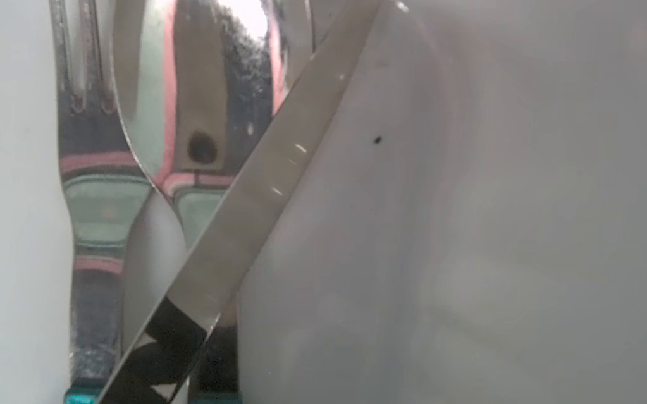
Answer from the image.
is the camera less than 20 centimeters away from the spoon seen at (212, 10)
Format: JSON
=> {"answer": true}
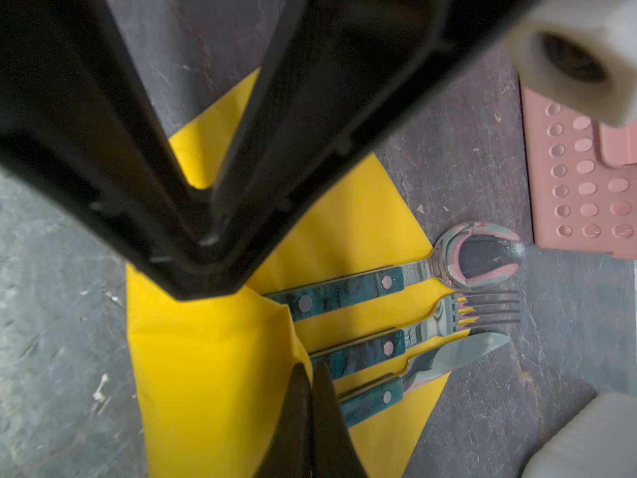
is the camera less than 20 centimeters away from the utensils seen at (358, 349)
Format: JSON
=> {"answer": true}
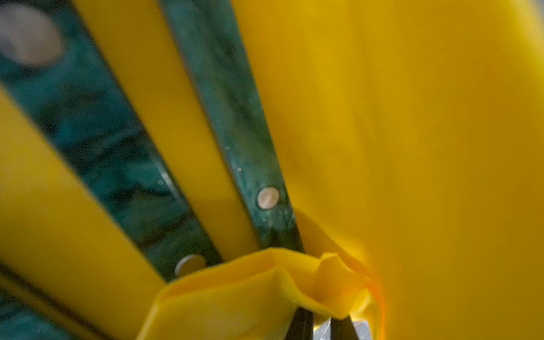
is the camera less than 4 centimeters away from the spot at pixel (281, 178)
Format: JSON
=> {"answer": false}
